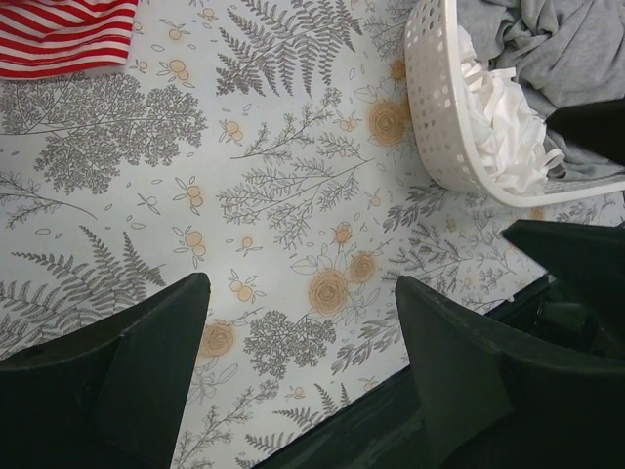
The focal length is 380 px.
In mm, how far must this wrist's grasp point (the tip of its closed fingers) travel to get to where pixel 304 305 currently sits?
194

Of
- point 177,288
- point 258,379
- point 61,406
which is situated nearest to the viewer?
point 61,406

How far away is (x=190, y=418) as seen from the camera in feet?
0.981

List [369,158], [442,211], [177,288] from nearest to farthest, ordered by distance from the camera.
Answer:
[177,288]
[369,158]
[442,211]

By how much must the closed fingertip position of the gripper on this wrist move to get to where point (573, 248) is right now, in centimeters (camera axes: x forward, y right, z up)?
(1.0, 11.5, 1.4)

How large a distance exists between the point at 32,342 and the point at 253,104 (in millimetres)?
238

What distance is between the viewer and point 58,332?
10.28 inches

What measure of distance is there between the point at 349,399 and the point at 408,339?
0.255m

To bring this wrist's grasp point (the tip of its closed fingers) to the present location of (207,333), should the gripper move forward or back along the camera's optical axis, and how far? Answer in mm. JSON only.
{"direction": "forward", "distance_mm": 154}

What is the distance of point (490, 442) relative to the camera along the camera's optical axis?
75mm

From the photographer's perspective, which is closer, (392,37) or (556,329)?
(392,37)

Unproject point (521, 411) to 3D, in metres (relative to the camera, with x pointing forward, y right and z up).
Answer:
(0.064, 0.037, -0.029)

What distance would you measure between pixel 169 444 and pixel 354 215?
0.905 feet

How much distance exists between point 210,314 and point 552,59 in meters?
0.410

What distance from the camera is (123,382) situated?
8.2cm

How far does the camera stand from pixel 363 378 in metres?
0.366

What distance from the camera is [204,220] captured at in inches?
11.87

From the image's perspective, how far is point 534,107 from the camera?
1.394ft

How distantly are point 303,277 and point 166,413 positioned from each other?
0.234m

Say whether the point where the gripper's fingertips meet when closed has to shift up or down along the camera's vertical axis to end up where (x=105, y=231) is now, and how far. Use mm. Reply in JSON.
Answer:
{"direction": "up", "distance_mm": 23}

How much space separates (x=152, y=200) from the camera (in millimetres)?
286

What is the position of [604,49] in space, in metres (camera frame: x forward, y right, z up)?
(0.393, 0.311, 0.196)

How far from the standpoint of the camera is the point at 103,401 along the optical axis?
0.074m

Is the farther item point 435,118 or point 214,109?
point 435,118

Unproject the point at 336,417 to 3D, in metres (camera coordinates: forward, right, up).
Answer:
(0.355, 0.029, -0.167)

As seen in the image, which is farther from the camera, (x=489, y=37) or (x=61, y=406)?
(x=489, y=37)

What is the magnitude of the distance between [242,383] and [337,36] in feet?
1.040
